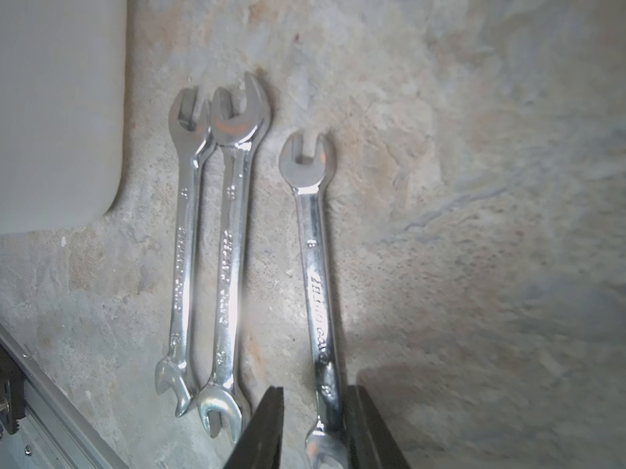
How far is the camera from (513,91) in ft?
0.219

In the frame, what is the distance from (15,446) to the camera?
0.946ft

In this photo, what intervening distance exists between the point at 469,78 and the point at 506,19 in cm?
1.4

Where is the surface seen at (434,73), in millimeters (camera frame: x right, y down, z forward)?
(34, -42, 75)

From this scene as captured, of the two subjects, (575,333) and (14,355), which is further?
(14,355)

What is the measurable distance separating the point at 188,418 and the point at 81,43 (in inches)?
7.13

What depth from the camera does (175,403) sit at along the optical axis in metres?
0.148

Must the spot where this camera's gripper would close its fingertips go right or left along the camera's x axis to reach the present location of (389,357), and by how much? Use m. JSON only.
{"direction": "right", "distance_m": 0.023}

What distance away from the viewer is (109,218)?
16.7 centimetres

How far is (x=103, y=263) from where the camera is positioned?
0.177 metres

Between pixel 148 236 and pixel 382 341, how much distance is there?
5.28 inches

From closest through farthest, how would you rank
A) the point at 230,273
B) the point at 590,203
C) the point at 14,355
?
1. the point at 590,203
2. the point at 230,273
3. the point at 14,355

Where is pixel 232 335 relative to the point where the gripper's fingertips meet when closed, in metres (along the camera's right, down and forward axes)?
(-0.038, -0.011, 0.022)

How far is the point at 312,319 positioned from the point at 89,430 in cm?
24.3

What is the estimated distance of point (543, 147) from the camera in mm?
65

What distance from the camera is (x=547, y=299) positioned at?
6.6 cm

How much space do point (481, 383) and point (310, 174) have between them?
3.13 inches

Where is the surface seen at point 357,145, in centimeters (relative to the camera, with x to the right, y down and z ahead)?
(1.5, -2.7, 8.7)

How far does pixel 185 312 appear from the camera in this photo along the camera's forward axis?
0.131 m

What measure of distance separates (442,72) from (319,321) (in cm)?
8.1

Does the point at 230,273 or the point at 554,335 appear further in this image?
the point at 230,273

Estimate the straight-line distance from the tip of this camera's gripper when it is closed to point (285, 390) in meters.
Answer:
0.021

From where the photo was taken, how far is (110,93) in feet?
0.454

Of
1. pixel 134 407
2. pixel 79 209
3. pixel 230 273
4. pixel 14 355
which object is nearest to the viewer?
pixel 230 273

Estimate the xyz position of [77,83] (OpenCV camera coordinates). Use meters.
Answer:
(-0.110, -0.066, 0.126)

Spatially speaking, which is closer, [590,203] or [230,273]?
[590,203]

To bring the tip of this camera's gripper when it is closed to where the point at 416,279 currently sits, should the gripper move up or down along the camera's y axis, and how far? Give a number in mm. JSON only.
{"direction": "up", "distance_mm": 40}
